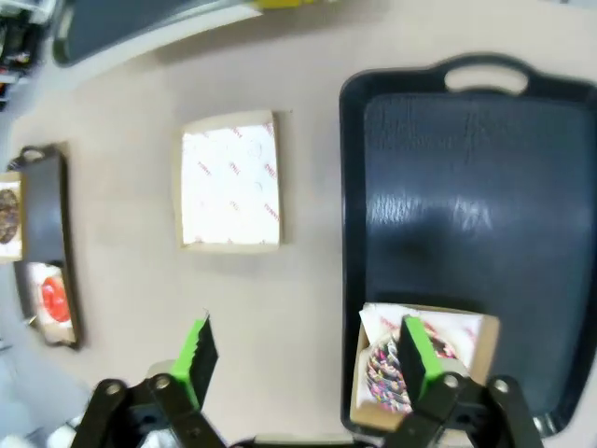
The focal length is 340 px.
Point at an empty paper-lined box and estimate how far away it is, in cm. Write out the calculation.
Location: (230, 182)
Endpoints: (222, 114), (231, 252)
Size in the image = √((231 - 222)² + (252 - 114)²) = 138 px
Physical size ≈ 16.3 cm
Depth = focal length · physical size / size in the image = 340 · 16.3 / 138 = 40.2 cm
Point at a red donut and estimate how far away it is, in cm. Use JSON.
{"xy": [52, 299], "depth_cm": 50.9}
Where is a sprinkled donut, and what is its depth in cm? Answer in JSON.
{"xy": [383, 371], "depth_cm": 30.6}
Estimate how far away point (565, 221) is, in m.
0.26
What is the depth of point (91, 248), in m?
0.49
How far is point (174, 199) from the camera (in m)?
0.39
